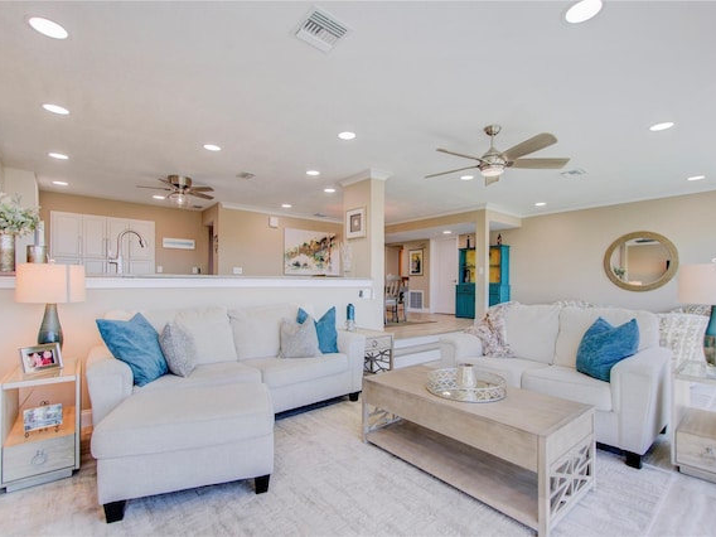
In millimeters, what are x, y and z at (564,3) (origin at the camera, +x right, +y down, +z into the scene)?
(1024, -1319, 1769)

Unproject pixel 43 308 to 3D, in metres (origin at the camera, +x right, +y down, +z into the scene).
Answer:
(-2.36, 0.30, 2.65)

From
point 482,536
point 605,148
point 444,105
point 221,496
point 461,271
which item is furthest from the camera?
point 461,271

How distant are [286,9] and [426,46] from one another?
2.72ft

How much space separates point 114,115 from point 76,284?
5.42 feet

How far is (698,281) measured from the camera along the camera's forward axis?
2.25 m

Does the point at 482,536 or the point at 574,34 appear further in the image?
the point at 574,34

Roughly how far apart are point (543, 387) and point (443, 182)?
11.1 ft

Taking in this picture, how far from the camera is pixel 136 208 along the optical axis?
6569mm

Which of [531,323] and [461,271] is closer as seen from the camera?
[531,323]

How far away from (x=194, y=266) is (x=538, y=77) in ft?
22.3

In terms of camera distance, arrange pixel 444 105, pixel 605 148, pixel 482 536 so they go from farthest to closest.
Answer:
pixel 605 148
pixel 444 105
pixel 482 536

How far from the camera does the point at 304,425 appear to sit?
278 centimetres

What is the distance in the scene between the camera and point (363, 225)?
15.5ft

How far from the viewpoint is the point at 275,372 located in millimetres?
2757

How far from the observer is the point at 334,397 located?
3243mm

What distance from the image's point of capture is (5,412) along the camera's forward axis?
196 centimetres

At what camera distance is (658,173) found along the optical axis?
4732 mm

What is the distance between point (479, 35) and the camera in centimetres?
203

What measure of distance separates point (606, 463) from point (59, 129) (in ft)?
17.1

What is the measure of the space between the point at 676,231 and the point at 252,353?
6.82 meters

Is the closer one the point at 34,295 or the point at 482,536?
the point at 482,536

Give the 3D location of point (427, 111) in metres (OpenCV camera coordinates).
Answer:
(0.58, -1.31, 2.98)
